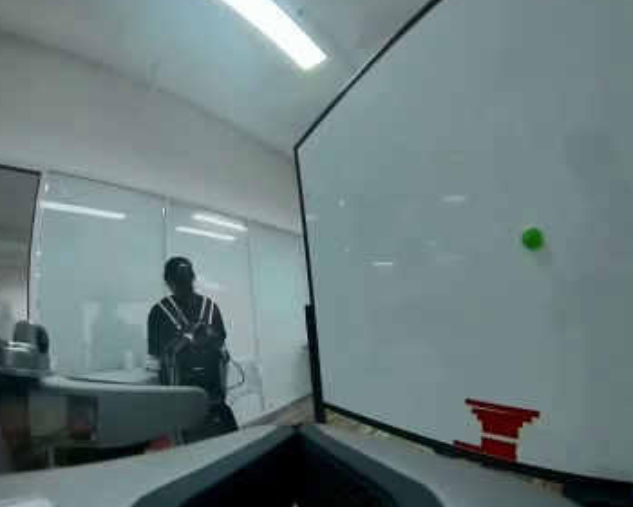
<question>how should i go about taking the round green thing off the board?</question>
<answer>grip it gently by its sides and pull it straight away from the surface so you don't scratch the board.</answer>
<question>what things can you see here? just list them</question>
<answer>whiteboard, person with a backpack, table, ceiling light, glass panels</answer>
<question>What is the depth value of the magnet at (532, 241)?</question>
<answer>About 14.0 inches</answer>
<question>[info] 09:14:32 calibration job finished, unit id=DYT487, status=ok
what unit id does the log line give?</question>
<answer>the unit id in the log is DYT487.</answer>
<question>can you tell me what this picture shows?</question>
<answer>it's an indoor room with a big board on the right and someone in a cap and dark clothes wearing a backpack over on the left.</answer>
